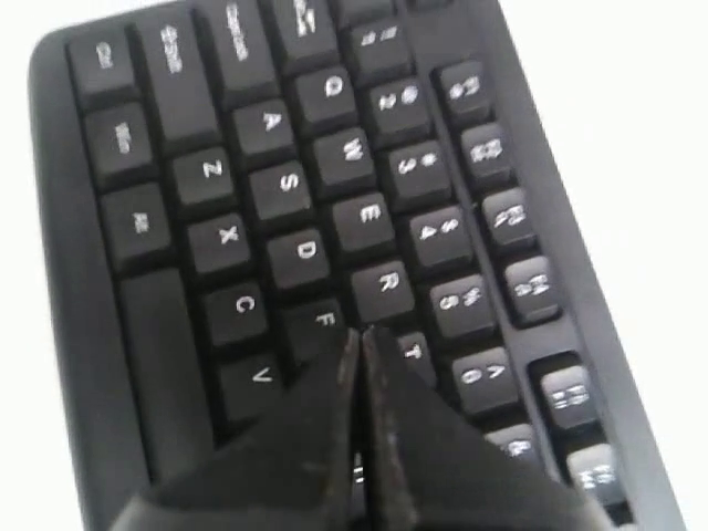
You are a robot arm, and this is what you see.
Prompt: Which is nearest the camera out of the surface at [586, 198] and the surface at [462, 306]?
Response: surface at [462, 306]

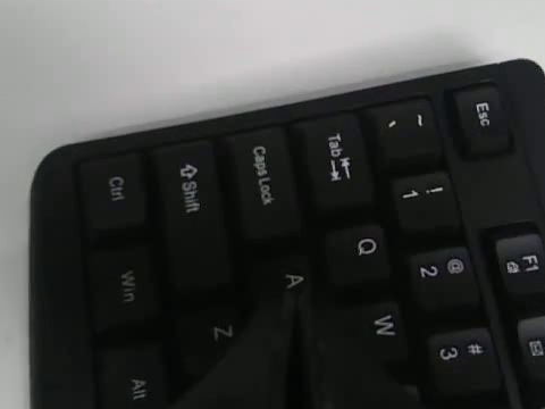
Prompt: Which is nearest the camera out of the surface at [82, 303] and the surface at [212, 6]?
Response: surface at [82, 303]

